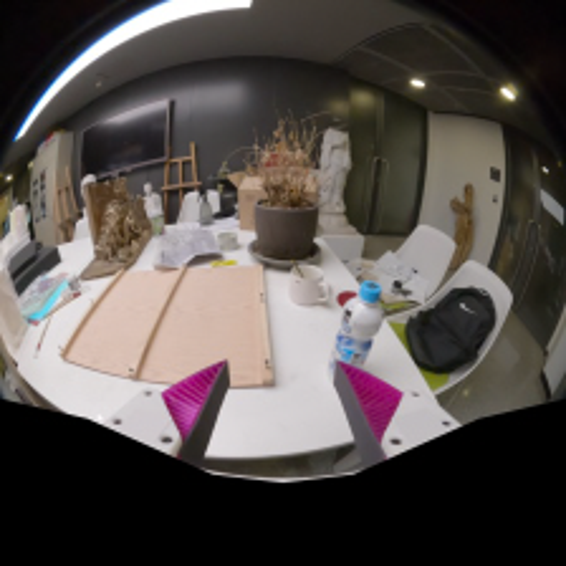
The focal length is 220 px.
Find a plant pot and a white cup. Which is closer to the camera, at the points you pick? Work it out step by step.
Plant pot: pixel (281, 233), depth ≈ 69.7 cm
White cup: pixel (312, 286), depth ≈ 55.3 cm
Comparison: 55.3 < 69.7
Closer: white cup
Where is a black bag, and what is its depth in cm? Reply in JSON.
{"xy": [445, 337], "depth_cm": 70.0}
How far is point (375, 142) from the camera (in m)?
2.685
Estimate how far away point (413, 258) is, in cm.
132.6
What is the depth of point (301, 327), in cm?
50.7
